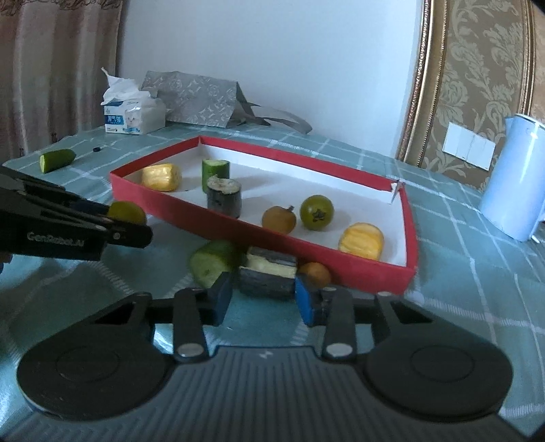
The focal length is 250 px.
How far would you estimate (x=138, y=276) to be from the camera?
0.17 meters

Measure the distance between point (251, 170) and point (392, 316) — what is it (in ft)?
1.05

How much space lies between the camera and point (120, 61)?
920 millimetres

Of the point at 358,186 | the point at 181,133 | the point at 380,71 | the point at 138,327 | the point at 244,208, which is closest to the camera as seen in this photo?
the point at 138,327

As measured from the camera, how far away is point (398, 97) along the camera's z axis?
634 millimetres

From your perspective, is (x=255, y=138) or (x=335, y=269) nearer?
(x=335, y=269)

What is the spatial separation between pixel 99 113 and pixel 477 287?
1404mm

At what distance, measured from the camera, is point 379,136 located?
71.2 centimetres

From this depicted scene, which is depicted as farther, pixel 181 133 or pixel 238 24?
pixel 238 24

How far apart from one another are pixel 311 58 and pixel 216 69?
0.35 m

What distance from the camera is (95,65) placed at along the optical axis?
2.628 feet

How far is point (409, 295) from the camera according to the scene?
18.6 cm

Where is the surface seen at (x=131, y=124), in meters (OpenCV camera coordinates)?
(-0.299, -0.206, 0.484)

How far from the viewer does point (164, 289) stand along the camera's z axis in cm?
16.8

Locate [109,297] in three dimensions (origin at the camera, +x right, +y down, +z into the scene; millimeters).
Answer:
(-112, 58, 150)

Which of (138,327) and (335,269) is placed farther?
(335,269)

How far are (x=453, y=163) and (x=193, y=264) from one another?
737 millimetres

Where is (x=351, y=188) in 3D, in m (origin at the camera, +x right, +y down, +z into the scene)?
(0.119, -0.039, 0.338)

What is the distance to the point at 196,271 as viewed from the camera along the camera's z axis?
16.8 cm

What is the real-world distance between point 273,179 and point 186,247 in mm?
174

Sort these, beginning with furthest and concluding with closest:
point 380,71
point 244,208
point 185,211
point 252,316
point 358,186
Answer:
point 380,71 → point 358,186 → point 244,208 → point 185,211 → point 252,316

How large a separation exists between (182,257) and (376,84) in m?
0.74

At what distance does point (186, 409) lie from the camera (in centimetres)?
3.7
